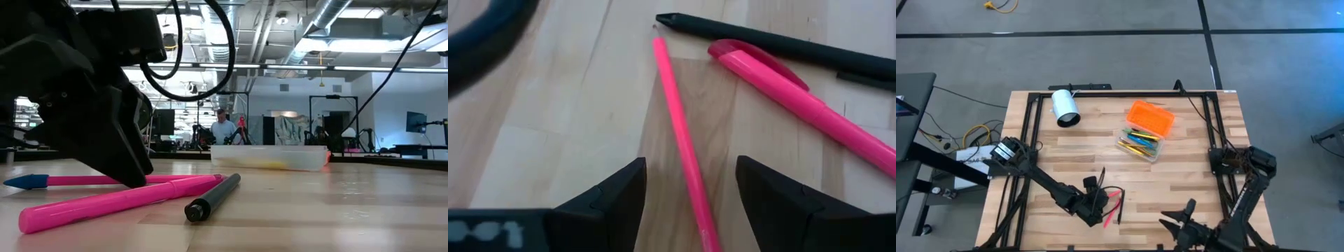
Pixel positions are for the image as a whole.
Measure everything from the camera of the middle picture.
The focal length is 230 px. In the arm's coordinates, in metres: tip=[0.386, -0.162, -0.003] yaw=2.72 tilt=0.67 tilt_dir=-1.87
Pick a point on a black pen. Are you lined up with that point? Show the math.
Black pen: at (763, 42)
Spot straight below the gripper: (694, 168)
Error right in the picture ≈ 0.039 m
Error up in the picture ≈ 0.065 m
Picture right, in the arm's axes = (cos(yaw), sin(yaw)) = (cos(2.72), sin(2.72)) = (-0.912, 0.409)
Picture up, in the arm's axes = (-sin(yaw), cos(yaw)) = (-0.409, -0.912)
Move = error right · picture right + error up · picture up = 0.039 · (-0.912, 0.409) + 0.065 · (-0.409, -0.912) = (-0.062, -0.043) m
New position = tip + move = (0.386, -0.162) + (-0.062, -0.043) = (0.324, -0.205) m
Distance to move = √((-0.062)² + (-0.043)²) = 0.075 m
Lined up (within 0.02 m)? 0.075 ≥ 0.02, so no
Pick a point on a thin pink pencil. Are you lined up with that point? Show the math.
Thin pink pencil: at (675, 98)
Spot straight below the gripper: (694, 168)
Error right in the picture ≈ -0.008 m
Error up in the picture ≈ 0.036 m
Picture right, in the arm's axes = (cos(yaw), sin(yaw)) = (cos(2.72), sin(2.72)) = (-0.912, 0.409)
Picture up, in the arm's axes = (-sin(yaw), cos(yaw)) = (-0.409, -0.912)
Move = error right · picture right + error up · picture up = -0.008 · (-0.912, 0.409) + 0.036 · (-0.409, -0.912) = (-0.007, -0.036) m
New position = tip + move = (0.386, -0.162) + (-0.007, -0.036) = (0.379, -0.198) m
Distance to move = √((-0.007)² + (-0.036)²) = 0.037 m
Lined up (within 0.02 m)? 0.037 ≥ 0.02, so no
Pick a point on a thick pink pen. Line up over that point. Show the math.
Thick pink pen: at (798, 98)
Spot straight below the gripper: (694, 168)
Error right in the picture ≈ 0.050 m
Error up in the picture ≈ 0.030 m
Picture right, in the arm's axes = (cos(yaw), sin(yaw)) = (cos(2.72), sin(2.72)) = (-0.912, 0.409)
Picture up, in the arm's axes = (-sin(yaw), cos(yaw)) = (-0.409, -0.912)
Move = error right · picture right + error up · picture up = 0.050 · (-0.912, 0.409) + 0.030 · (-0.409, -0.912) = (-0.058, -0.007) m
New position = tip + move = (0.386, -0.162) + (-0.058, -0.007) = (0.328, -0.169) m
Distance to move = √((-0.058)² + (-0.007)²) = 0.058 m
Lined up already (within 0.02 m)? 0.058 ≥ 0.02, so no
